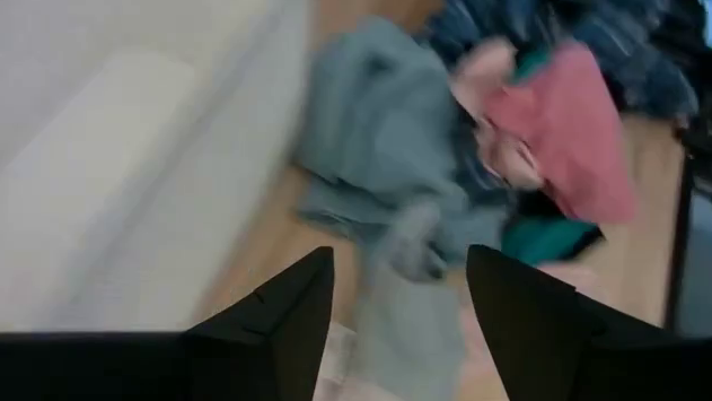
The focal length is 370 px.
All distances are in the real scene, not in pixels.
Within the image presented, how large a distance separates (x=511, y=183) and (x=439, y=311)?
0.504 feet

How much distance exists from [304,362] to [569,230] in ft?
1.35

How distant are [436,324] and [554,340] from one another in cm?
33.2

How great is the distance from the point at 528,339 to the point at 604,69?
483 millimetres

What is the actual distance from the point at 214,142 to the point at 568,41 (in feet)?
1.33

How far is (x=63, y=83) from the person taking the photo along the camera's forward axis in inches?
15.33

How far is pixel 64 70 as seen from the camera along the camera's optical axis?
0.39 m

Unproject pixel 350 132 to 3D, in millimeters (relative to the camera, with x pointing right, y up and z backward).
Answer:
(-6, 68, -368)

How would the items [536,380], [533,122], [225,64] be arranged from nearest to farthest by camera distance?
[536,380] < [225,64] < [533,122]

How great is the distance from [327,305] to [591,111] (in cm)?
39.2

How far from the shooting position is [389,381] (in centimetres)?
34.9

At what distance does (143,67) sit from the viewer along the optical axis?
0.42 meters

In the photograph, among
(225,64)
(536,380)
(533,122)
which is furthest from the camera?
(533,122)

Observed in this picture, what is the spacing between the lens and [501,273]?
82mm

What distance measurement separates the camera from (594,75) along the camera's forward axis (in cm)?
38.6

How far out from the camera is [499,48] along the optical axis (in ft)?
1.27

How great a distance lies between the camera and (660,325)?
40.0 cm

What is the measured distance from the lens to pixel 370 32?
387 mm

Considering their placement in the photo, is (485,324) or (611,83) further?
(611,83)

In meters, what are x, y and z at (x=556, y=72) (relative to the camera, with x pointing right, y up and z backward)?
(0.201, 0.128, -0.362)

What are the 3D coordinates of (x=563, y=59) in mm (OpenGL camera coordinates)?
(215, 146, -374)

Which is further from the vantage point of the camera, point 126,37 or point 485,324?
point 126,37

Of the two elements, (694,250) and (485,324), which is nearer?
(485,324)
